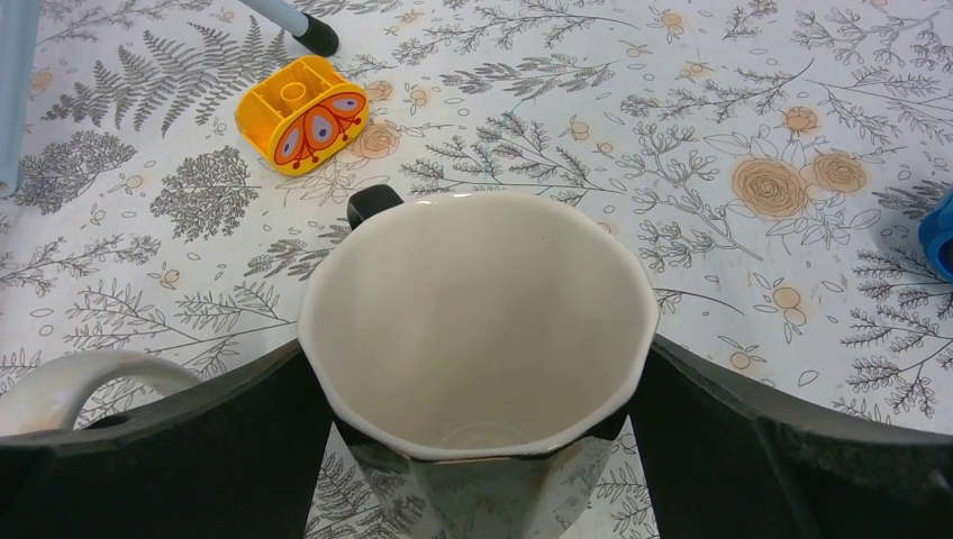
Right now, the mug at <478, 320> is 4 millimetres from the gripper tips.
